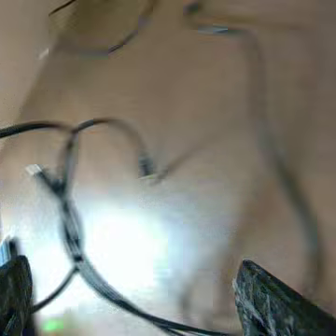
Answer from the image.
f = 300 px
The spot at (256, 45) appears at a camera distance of 325 mm.
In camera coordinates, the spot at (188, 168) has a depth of 342 mm.
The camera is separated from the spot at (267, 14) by 326 mm.
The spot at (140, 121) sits 424 mm from the camera.
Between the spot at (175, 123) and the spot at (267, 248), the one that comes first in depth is the spot at (267, 248).
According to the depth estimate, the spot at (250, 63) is 324 mm from the camera.
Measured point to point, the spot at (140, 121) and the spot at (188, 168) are 121 mm apart.
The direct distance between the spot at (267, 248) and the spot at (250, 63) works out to 187 mm.
